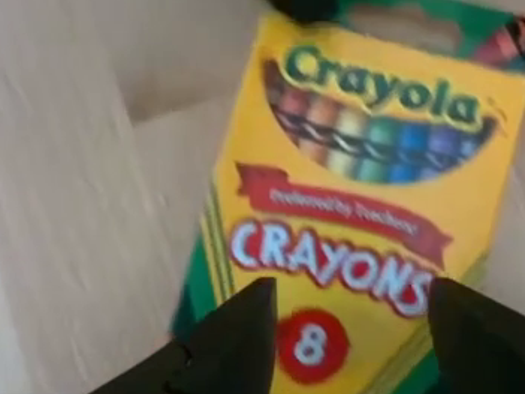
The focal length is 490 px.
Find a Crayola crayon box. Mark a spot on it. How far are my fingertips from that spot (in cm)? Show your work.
Where the fingertips would meet: at (361, 300), depth ≈ 10.9 cm
Crayola crayon box: at (364, 164), depth ≈ 13.2 cm
Ahead = object depth - fingertip depth = 13.2 - 10.9 = 2.3 cm
Right of the fingertips ≈ 0.3 cm
Down from the fingertips ≈ -3.3 cm
Total distance = sqrt(ahead^2 + right^2 + down^2) = sqrt(2.3^2 + 0.3^2 + (-3.3)^2) = 4.0 cm
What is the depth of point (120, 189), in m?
0.134
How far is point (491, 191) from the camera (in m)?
0.130
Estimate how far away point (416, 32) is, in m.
0.134
